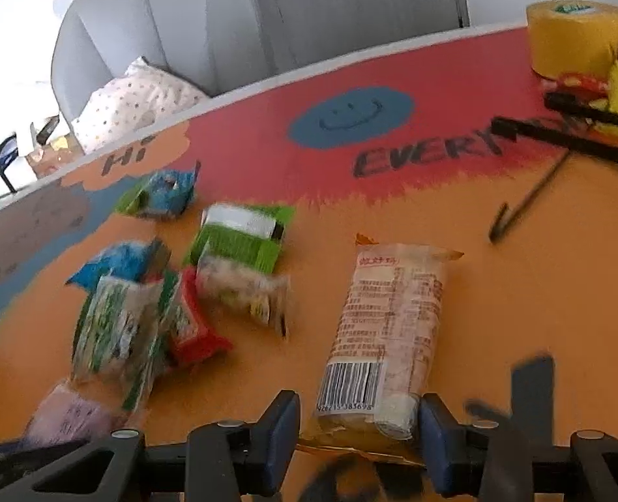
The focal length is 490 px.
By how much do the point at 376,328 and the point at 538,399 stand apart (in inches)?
2.76

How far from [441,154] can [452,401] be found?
0.549 ft

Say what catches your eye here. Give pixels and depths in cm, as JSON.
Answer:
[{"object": "painted table", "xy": [576, 274], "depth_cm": 19.4}, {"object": "yellow tape roll", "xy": [576, 37], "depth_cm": 28.8}]

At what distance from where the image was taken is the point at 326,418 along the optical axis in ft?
0.44

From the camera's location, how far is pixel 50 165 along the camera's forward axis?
1694 mm

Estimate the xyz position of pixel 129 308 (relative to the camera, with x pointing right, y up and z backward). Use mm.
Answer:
(-80, -24, -206)

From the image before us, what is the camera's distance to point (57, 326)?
285 mm

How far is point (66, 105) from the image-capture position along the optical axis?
911mm

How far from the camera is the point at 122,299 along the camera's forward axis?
0.21 meters

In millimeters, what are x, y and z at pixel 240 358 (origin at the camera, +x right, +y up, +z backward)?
(-32, -49, -219)

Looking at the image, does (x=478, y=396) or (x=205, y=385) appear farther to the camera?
(x=205, y=385)

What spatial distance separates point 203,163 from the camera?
0.38m

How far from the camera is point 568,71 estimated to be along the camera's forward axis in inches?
12.05

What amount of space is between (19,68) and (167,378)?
2.07m

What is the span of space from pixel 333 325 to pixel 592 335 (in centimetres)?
11.3

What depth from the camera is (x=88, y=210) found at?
38.9cm

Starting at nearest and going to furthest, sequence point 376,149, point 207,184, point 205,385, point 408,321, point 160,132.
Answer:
point 408,321 → point 205,385 → point 376,149 → point 207,184 → point 160,132

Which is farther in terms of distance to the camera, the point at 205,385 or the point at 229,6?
the point at 229,6
